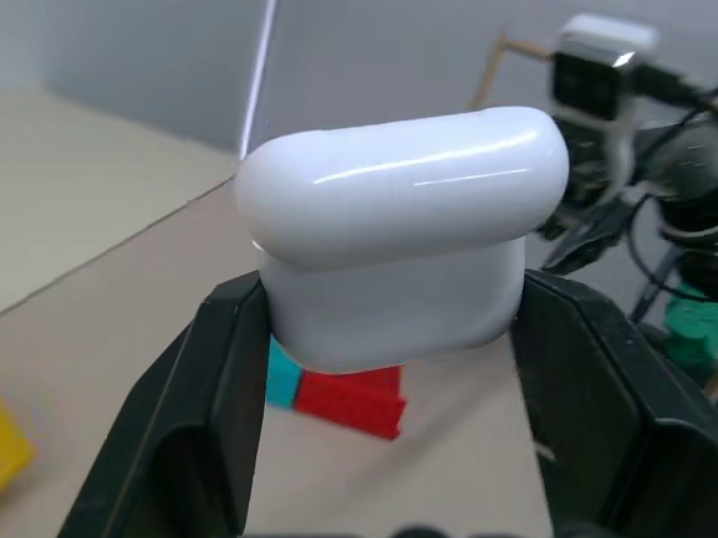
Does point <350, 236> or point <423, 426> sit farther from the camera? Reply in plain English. Point <423, 426>.
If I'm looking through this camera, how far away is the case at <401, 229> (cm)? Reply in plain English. Depth: 7.7 cm.
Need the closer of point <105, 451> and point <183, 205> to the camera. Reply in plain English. Point <105, 451> is nearer the lens.
